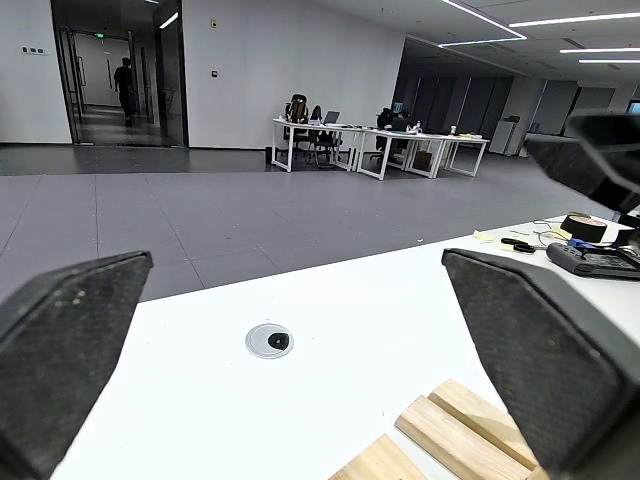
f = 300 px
how much behind point x=528, y=326 is point x=230, y=450
Measure in inches. Reply in plain English.
Behind point x=528, y=326, at a greater camera distance, sits point x=230, y=450, by 7.5 inches.
If you measured from the camera, would the round grommet located at x=270, y=339 or the dark roll located at x=586, y=226 be closer? Reply in plain English.
Out of the round grommet located at x=270, y=339 and the dark roll located at x=586, y=226, closest to the camera is the round grommet.
Give the depth of point x=300, y=332 relative to the camera. Measure in inches. Reply in plain English.
Seen from the camera, point x=300, y=332 lies at a depth of 15.8 inches.
How far into the scene is point x=256, y=298, counting from the camera (inches)? Reply in plain English.
Looking through the camera, point x=256, y=298 is about 18.1 inches away.
